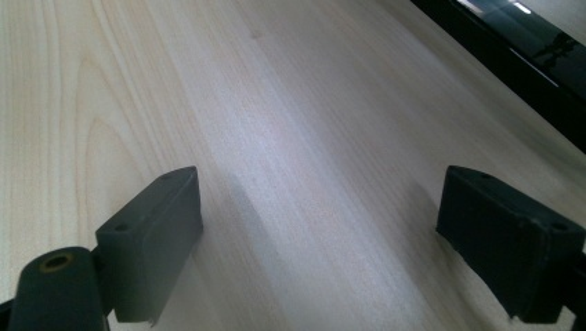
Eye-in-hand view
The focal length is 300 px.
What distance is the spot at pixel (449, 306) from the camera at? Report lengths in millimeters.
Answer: 90 millimeters
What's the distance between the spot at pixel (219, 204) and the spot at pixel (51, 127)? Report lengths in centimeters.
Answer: 8.3 centimeters
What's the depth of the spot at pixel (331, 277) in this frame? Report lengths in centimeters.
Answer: 9.5 centimeters
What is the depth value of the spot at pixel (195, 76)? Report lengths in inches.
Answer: 5.4 inches
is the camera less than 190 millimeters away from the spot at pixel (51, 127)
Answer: yes
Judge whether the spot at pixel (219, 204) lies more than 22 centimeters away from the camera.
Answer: no
